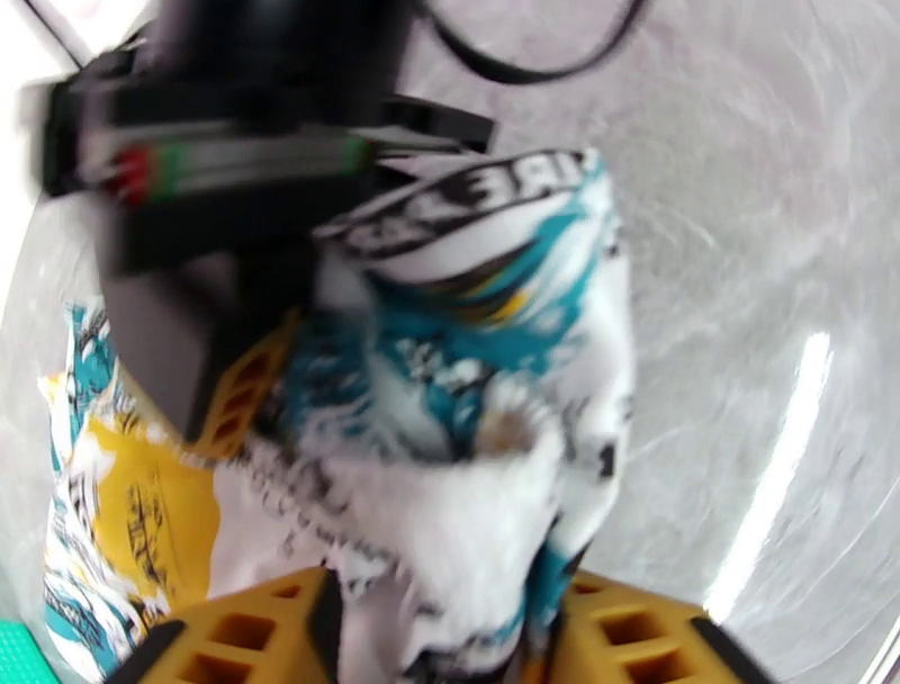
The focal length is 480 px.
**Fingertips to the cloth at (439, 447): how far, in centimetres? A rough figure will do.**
The gap is 4 centimetres.

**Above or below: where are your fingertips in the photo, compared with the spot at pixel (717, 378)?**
The fingertips appear below the spot at pixel (717, 378) in the photo.

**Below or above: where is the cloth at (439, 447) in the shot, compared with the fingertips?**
In the shot, the cloth at (439, 447) is above the fingertips.

